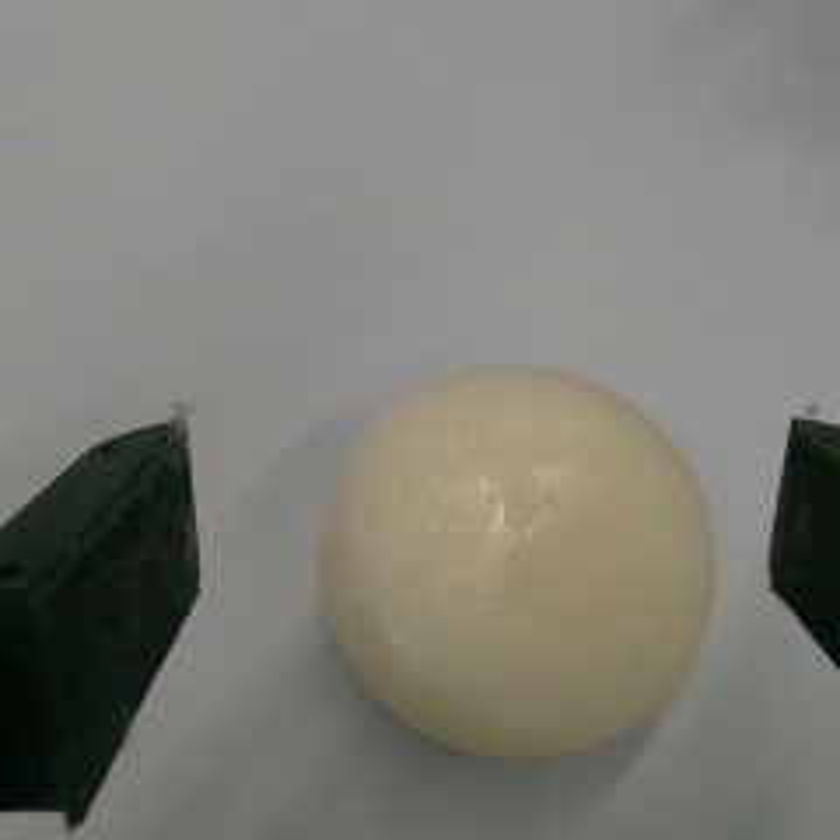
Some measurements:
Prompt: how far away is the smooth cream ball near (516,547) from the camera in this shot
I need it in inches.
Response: 5 inches

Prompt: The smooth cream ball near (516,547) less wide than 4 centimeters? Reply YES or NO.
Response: NO

